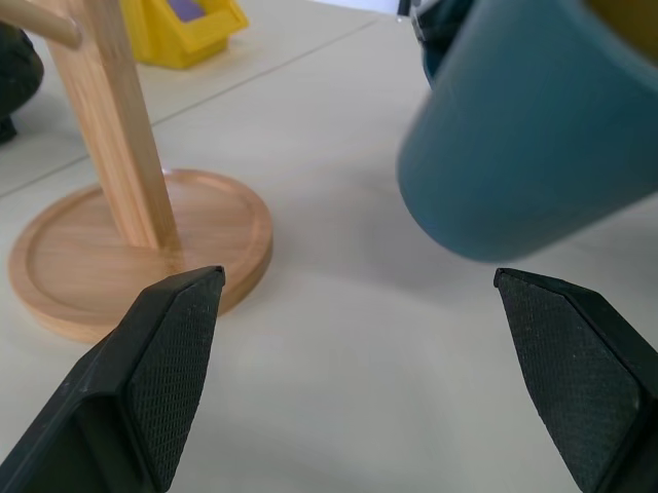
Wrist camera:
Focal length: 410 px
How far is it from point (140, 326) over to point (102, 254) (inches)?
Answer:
6.8 inches
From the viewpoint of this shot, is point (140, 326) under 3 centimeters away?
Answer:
no
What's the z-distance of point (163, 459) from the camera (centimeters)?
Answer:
6.7 centimeters
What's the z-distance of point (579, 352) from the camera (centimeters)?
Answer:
7.1 centimeters
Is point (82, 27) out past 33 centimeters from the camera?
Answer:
no
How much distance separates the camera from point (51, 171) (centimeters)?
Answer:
28.3 centimeters
